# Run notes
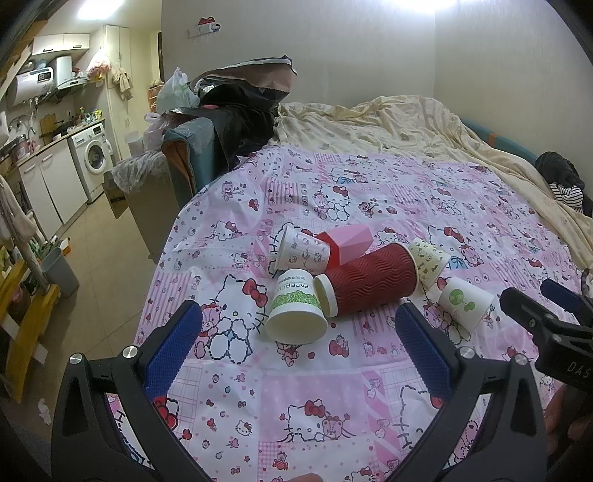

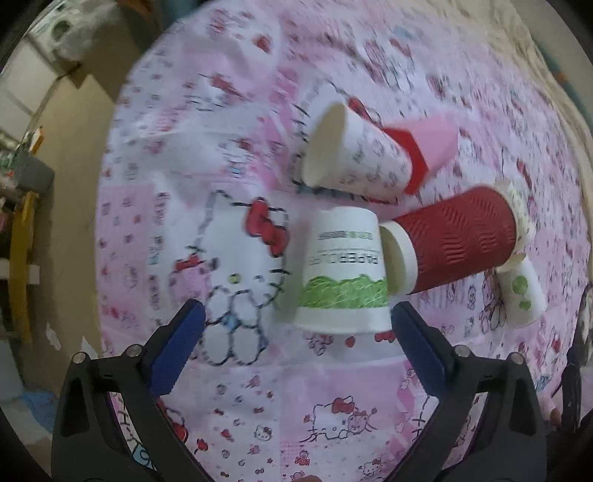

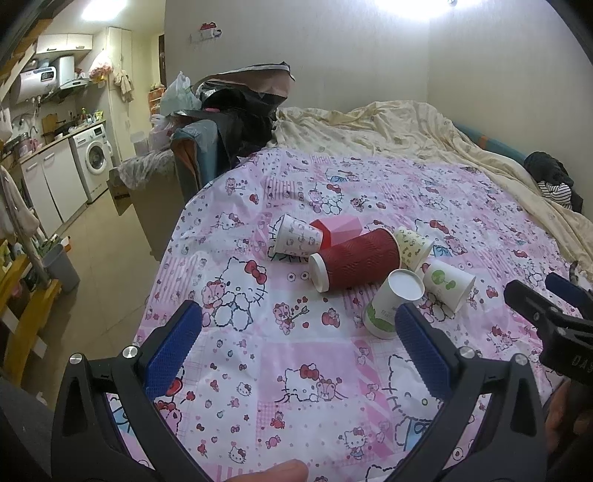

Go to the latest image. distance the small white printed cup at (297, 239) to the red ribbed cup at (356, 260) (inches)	4.1
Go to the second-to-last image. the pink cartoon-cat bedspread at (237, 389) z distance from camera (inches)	6.0
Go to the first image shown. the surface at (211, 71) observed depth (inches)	38.7
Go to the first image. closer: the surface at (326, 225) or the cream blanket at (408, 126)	surface at (326, 225)
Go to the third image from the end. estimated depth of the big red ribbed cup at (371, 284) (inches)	10.6
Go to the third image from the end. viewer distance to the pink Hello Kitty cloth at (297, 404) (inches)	7.9
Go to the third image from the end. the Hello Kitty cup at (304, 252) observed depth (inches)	12.7
